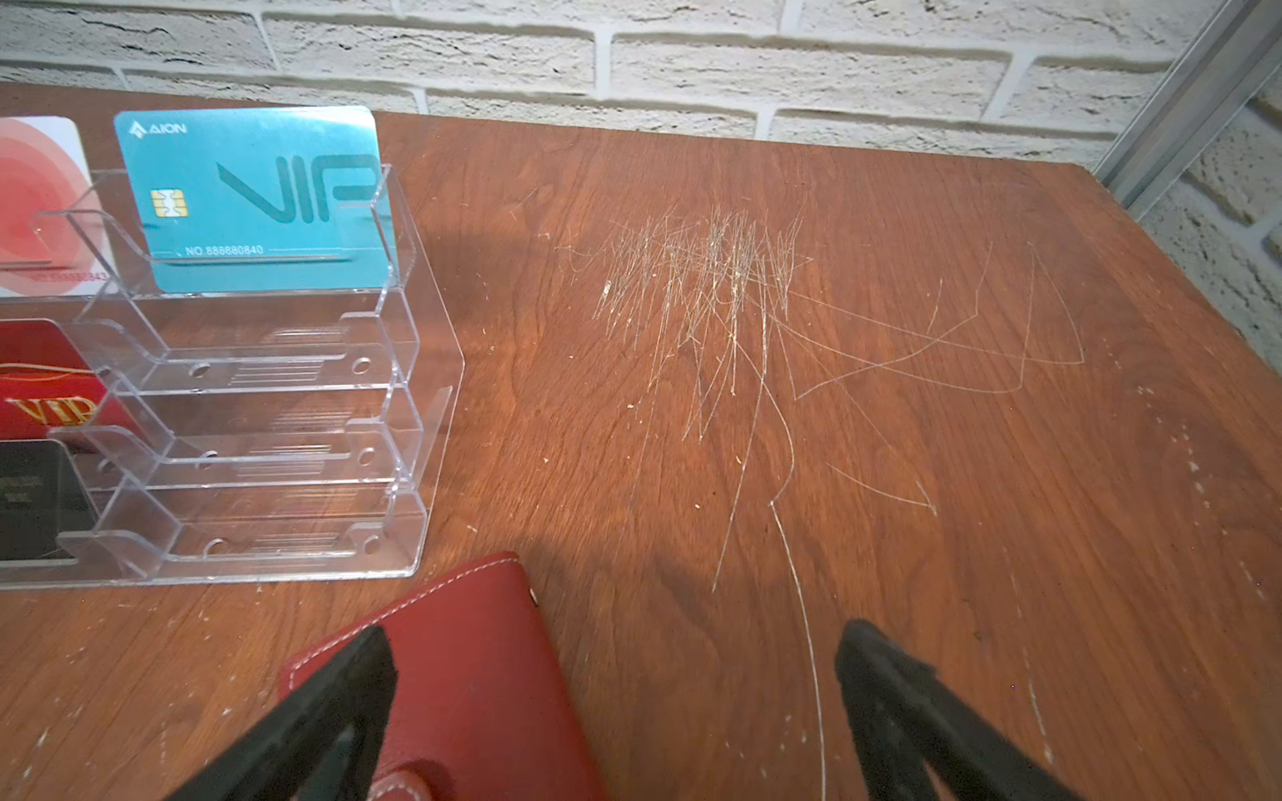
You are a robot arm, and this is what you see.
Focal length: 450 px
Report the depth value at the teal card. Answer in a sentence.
The teal card lies at roughly 0.157 m from the camera.

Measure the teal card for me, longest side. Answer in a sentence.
The maximum extent of the teal card is roughly 0.089 m.

